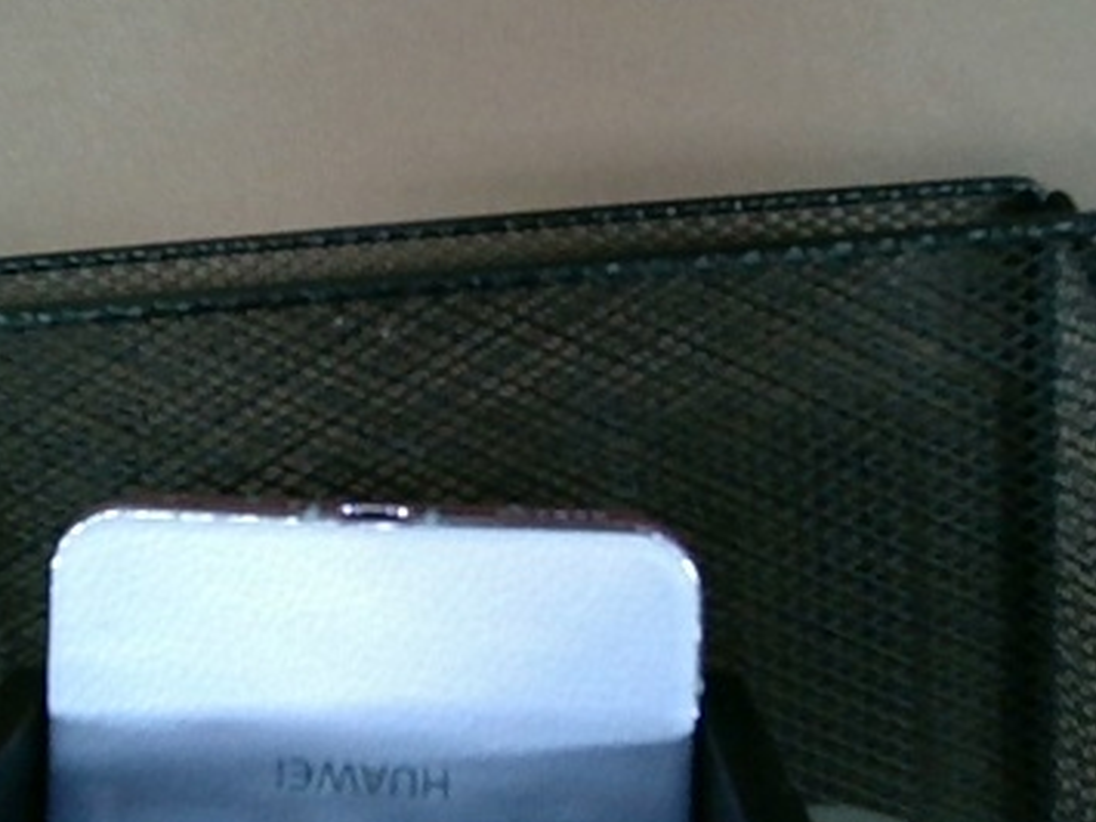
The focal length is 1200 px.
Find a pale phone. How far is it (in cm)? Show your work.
Pixel: (372, 740)
Edge pixels: (50, 760), (690, 760)
Apparent size = 690 − 50 = 640 px
Actual size ≈ 7.2 cm
Distance = focal length × actual size / apparent size = 1200 × 7.2 / 640 = 13.5 cm
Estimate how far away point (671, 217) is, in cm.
22.2
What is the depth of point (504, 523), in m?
0.137
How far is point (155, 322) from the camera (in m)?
0.220
